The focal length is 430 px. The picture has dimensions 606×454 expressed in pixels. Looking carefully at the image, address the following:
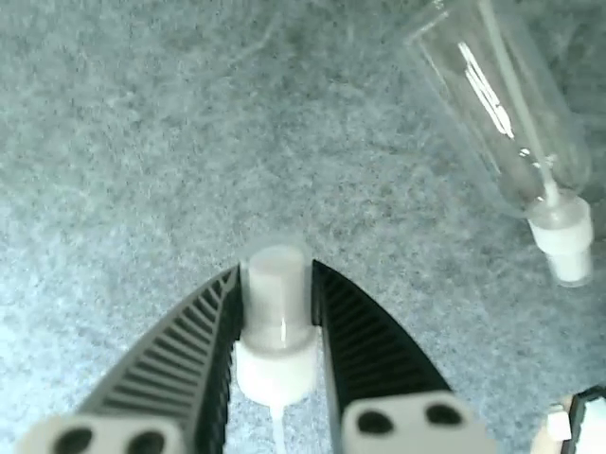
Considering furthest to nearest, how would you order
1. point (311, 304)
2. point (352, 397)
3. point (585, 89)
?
1. point (585, 89)
2. point (311, 304)
3. point (352, 397)

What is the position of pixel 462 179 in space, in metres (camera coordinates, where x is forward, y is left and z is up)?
(0.202, -0.076, 0.027)

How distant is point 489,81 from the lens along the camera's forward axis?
0.186 meters

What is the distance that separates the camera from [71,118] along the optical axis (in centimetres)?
21.1

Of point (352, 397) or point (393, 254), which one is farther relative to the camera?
point (393, 254)

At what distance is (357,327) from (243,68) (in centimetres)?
13.9

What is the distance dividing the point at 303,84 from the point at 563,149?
0.397 ft

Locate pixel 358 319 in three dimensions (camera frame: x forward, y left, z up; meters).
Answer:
(0.108, -0.014, -0.021)

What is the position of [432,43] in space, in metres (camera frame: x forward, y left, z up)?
(0.183, -0.055, 0.082)

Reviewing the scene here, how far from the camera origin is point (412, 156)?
200mm

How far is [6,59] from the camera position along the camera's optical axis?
0.671 feet

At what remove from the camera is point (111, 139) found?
212 millimetres

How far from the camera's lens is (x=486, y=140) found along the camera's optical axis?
195 millimetres

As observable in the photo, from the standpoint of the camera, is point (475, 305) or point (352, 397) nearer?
point (352, 397)

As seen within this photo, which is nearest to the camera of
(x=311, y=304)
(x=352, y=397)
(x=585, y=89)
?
(x=352, y=397)

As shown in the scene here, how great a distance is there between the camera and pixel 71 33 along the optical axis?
0.197m

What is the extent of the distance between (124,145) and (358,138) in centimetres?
11.5

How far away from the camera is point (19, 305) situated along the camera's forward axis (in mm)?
253

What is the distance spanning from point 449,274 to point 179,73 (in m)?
0.165

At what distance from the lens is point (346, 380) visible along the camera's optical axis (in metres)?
0.088

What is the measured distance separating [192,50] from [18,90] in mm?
92

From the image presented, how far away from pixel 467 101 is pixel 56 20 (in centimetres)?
19.0
